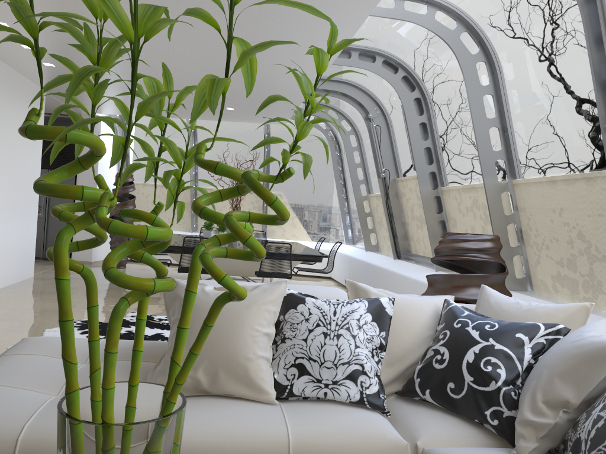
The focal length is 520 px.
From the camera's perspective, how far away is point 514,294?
462 centimetres

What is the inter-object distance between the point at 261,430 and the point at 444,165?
15.8 ft

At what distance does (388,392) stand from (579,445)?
929mm

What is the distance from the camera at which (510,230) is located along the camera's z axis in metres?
4.92

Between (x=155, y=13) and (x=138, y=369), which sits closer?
(x=155, y=13)

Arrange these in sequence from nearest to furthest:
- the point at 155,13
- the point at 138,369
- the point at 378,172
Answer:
the point at 155,13, the point at 138,369, the point at 378,172

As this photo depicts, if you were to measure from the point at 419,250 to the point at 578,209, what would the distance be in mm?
3524

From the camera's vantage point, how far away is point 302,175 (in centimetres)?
1103

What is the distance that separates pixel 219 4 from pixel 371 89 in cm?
677

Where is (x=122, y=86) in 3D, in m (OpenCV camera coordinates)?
(-2.56, -1.99, 7.43)

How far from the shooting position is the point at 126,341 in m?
2.97

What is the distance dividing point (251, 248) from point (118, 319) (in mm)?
217

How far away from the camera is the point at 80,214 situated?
10300 millimetres

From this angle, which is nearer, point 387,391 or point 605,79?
point 387,391

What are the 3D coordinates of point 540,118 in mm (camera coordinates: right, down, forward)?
(1916, -876, 4232)

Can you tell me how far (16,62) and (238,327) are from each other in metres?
5.94

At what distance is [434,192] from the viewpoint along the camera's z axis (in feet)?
20.5

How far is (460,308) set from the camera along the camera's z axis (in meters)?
2.47

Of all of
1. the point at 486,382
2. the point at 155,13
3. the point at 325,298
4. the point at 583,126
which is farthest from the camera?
the point at 583,126

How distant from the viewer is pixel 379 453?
75.9 inches

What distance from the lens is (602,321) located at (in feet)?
6.98

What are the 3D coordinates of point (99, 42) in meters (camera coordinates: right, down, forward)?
(-0.34, -0.31, 0.87)
